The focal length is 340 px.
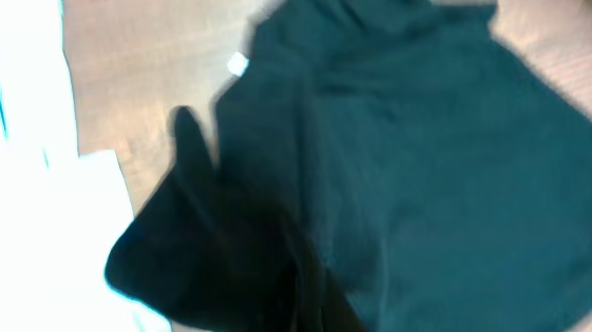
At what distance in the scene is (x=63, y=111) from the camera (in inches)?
14.58

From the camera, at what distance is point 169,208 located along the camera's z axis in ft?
1.194

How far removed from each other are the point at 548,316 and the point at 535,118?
0.780 feet

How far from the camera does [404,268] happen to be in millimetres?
371

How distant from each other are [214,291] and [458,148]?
0.306 m

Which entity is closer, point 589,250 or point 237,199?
point 237,199

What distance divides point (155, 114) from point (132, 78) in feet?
0.149

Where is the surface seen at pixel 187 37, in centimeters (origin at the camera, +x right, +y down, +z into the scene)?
(-11.9, -14.1, 37.6)

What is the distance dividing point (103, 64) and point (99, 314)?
10.51 inches

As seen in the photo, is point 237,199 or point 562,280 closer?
point 237,199

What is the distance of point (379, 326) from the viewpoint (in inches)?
14.25

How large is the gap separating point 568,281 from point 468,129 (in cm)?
22.5

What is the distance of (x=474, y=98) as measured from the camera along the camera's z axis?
1.252ft

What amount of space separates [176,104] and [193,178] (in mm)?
84

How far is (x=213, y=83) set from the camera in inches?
14.98

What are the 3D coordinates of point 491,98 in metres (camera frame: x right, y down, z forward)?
(0.226, -0.078, 0.384)

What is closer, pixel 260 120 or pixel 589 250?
pixel 260 120

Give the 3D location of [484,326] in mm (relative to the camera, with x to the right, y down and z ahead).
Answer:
(217, 184, 385)

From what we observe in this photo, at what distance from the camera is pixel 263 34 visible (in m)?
0.375

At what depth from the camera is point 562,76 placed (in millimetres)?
401

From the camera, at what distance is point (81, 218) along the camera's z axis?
0.365m
